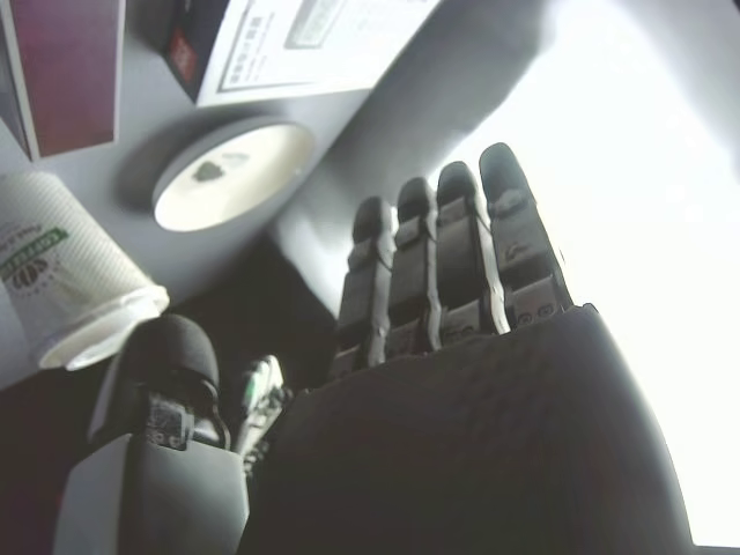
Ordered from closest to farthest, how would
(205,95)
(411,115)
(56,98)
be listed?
(56,98) < (205,95) < (411,115)

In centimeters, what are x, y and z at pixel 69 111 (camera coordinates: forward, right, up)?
(15.7, -13.8, 7.8)

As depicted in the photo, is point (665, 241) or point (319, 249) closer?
point (665, 241)

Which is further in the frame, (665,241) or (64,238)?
(665,241)

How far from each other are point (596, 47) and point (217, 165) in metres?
0.420

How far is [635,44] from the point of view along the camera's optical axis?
0.391m

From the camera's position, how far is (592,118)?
1.443 feet

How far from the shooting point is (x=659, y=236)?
1.523 ft

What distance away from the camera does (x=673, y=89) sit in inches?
15.66

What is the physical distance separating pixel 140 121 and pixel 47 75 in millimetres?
178

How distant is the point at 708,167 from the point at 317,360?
687mm

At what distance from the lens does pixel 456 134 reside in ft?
1.706

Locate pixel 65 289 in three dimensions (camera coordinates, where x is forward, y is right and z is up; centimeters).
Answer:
(23.4, -20.6, 0.4)

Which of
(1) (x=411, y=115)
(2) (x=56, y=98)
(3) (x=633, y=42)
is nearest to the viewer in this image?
(2) (x=56, y=98)

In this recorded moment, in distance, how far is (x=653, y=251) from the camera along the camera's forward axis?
1.551 feet

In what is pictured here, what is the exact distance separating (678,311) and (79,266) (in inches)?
24.43

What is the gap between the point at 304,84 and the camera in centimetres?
30.5

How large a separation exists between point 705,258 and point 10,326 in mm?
817

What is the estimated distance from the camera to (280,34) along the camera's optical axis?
0.236m

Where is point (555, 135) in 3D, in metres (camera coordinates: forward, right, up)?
(0.465, 0.195, 0.195)

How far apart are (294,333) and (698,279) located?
68.0 cm

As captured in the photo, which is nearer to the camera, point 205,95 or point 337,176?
point 205,95

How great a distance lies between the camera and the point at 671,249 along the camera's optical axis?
1.525ft
